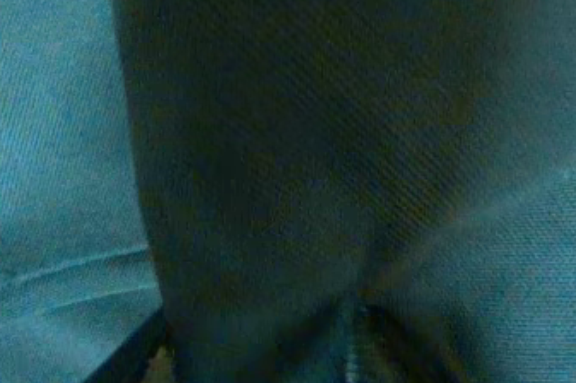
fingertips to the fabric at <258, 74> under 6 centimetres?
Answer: Yep
